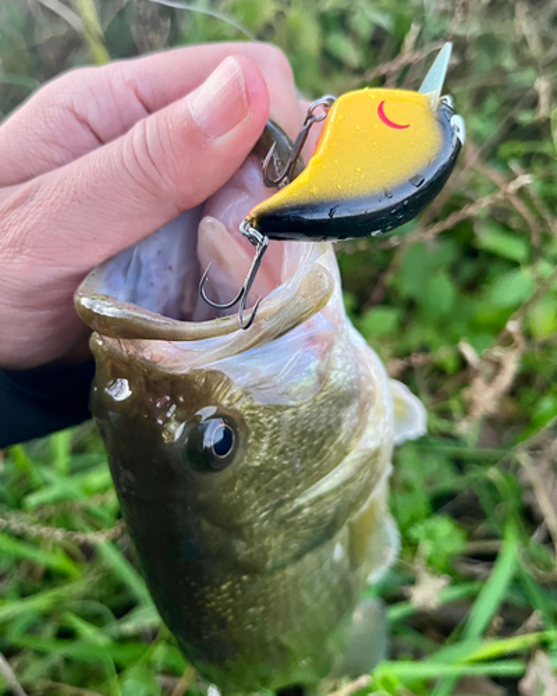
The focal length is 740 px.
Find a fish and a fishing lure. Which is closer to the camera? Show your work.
Fish: pixel (247, 444), depth ≈ 21.1 cm
Fishing lure: pixel (358, 169), depth ≈ 17.0 cm
Compare the depths: 17.0 < 21.1
Answer: fishing lure
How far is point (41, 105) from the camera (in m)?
0.30
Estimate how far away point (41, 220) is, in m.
0.24
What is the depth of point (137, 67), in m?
0.31
